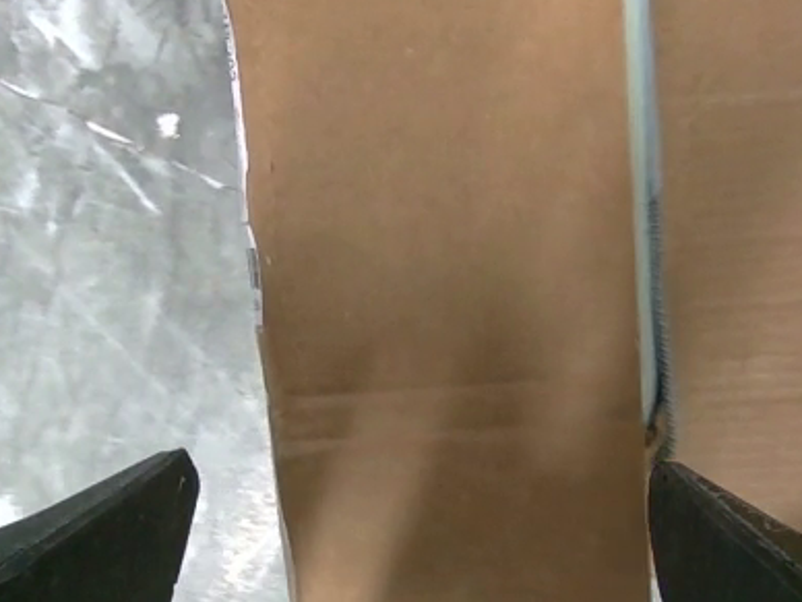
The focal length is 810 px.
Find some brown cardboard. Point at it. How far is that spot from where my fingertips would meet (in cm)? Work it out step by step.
Where the fingertips would meet: at (417, 476), depth ~ 14.9 cm
Brown cardboard: at (426, 23), depth ~ 13.4 cm
Forward = object depth - fingertip depth = 13.4 - 14.9 = -1.5 cm
Right of the fingertips ~ 0.2 cm
Down from the fingertips ~ -7.7 cm
Total distance = sqrt(forward**2 + right**2 + down**2) = sqrt((-1.5)**2 + 0.2**2 + (-7.7)**2) = 7.8 cm
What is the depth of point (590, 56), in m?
0.131
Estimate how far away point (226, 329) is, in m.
0.220
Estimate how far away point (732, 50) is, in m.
0.202
